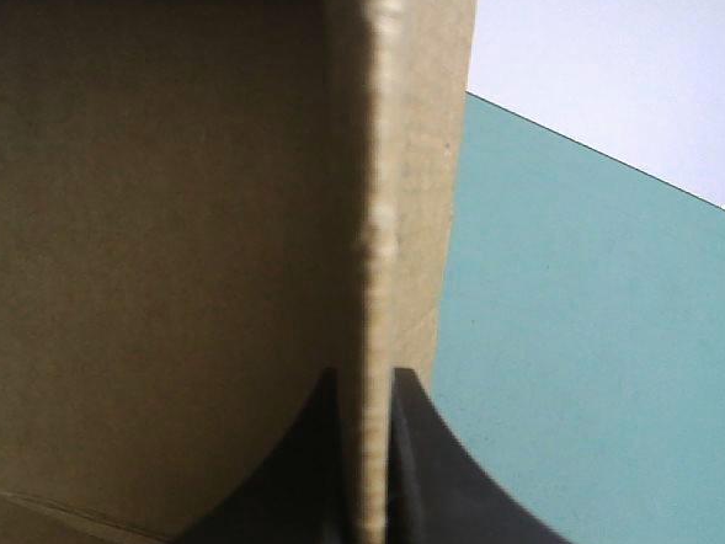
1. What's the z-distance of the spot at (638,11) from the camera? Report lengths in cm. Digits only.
64.4
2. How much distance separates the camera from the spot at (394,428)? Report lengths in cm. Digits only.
9.5
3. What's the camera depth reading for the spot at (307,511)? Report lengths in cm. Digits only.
7.3
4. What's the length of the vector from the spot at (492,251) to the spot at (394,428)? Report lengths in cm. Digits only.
43.2
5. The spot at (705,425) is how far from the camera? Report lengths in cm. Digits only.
49.0
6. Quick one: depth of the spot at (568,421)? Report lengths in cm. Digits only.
47.0
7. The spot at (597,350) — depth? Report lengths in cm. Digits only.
49.6
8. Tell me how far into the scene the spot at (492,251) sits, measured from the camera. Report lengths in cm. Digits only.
51.2
